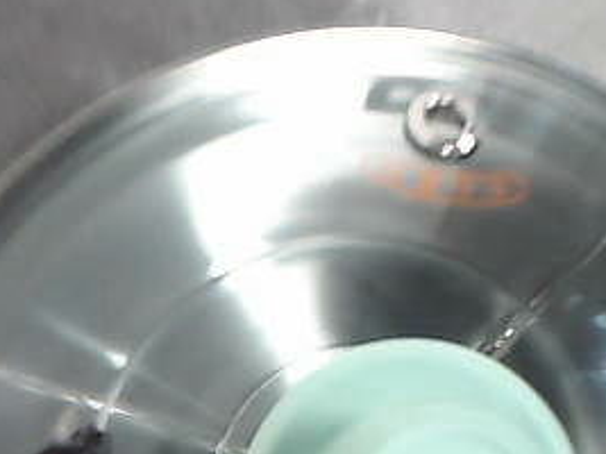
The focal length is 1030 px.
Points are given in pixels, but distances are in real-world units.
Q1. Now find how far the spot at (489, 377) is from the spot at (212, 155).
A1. about 6.4 cm

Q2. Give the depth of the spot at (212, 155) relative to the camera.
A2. about 17.6 cm

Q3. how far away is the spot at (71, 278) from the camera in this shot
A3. about 17.6 cm

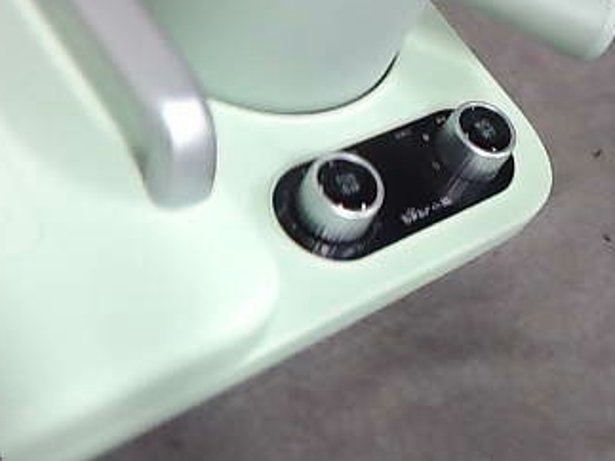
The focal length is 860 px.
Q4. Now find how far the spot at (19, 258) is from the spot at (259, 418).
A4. about 13.4 cm

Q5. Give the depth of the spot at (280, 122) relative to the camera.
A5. about 38.2 cm

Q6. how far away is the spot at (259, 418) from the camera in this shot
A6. about 36.5 cm

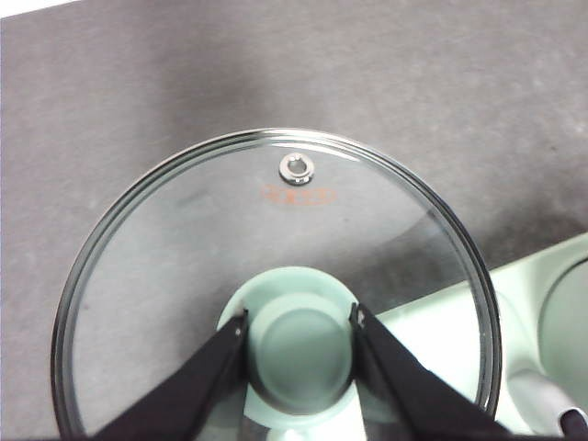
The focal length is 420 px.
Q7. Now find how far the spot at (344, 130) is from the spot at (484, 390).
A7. about 29.1 cm

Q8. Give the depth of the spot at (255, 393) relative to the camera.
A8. about 10.4 cm

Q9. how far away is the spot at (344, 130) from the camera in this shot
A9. about 40.0 cm

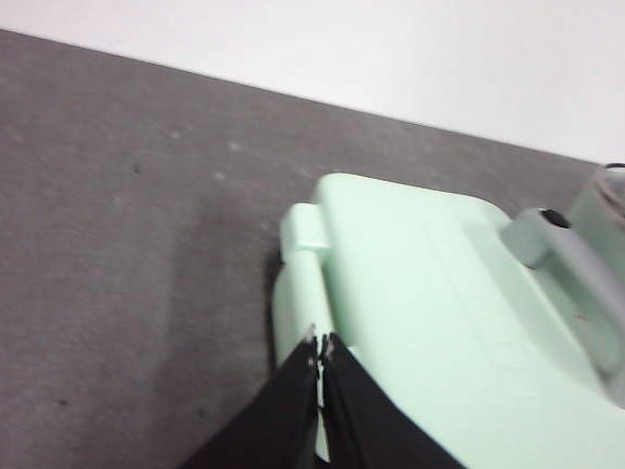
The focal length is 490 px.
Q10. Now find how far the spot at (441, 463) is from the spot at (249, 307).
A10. about 29.2 cm

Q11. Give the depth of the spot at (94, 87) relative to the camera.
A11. about 55.2 cm

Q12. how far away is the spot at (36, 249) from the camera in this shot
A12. about 34.0 cm

